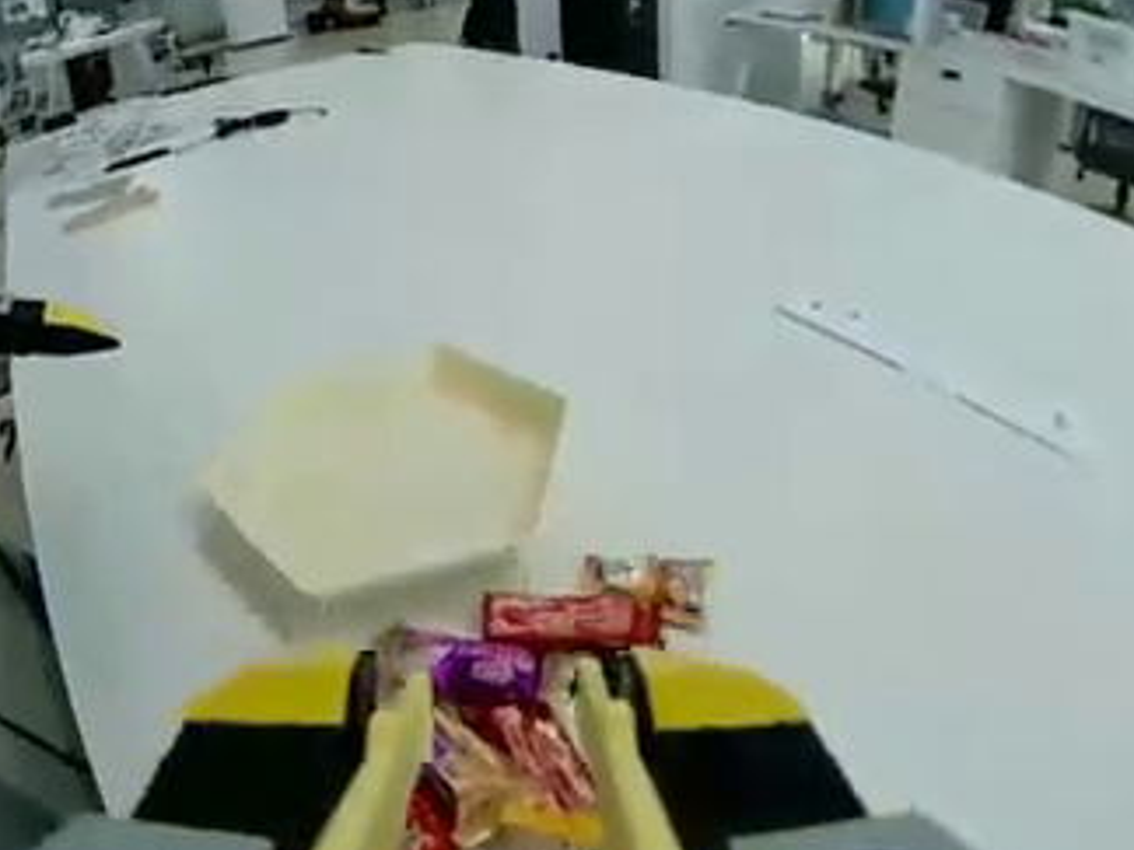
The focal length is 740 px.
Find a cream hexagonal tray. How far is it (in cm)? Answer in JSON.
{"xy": [404, 470], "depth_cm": 43.8}
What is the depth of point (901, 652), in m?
0.298
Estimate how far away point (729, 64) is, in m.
3.046
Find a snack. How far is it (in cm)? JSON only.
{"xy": [544, 620], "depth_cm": 32.4}
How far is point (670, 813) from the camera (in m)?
0.068
